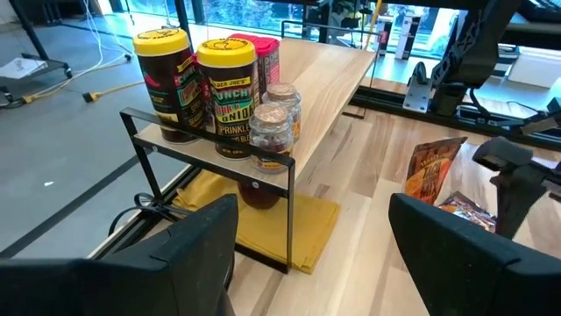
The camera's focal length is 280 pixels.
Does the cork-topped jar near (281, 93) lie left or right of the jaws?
Left.
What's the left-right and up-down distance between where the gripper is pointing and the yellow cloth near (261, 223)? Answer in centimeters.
Left by 4.2 cm and down by 16.5 cm.
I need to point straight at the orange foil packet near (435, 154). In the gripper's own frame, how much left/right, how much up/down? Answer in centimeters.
Right by 19.6 cm and down by 6.7 cm.
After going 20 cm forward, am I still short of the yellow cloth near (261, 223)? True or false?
True.
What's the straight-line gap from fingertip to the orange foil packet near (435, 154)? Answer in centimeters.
About 33.9 cm.
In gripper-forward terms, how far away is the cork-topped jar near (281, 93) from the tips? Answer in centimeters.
About 19.2 cm.
